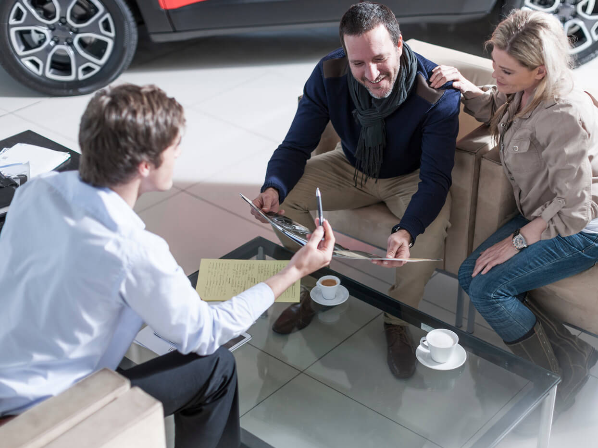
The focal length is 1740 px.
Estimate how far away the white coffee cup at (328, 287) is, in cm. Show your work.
Endpoints: (328, 275), (328, 300)
Real span ≈ 7.6 cm
Apparent span = 300 - 275 = 25 px
Depth = focal length × real span / apparent span = 1740 × 7.6 / 25 = 529.0 cm
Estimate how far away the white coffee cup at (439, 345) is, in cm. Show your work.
Endpoints: (421, 342), (458, 342)
Real span ≈ 10.9 cm
Apparent span = 458 - 421 = 37 px
Depth = focal length × real span / apparent span = 1740 × 10.9 / 37 = 512.6 cm
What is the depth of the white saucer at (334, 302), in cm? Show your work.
Endpoints: (310, 297), (349, 295)
Real span ≈ 12.0 cm
Apparent span = √((349 - 310)² + (297 - 295)²) = 39 px
Depth = focal length × real span / apparent span = 1740 × 12.0 / 39 = 535.4 cm
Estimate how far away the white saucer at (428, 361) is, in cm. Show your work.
Endpoints: (416, 357), (467, 356)
Real span ≈ 15.2 cm
Apparent span = √((467 - 416)² + (357 - 356)²) = 51 px
Depth = focal length × real span / apparent span = 1740 × 15.2 / 51 = 518.6 cm
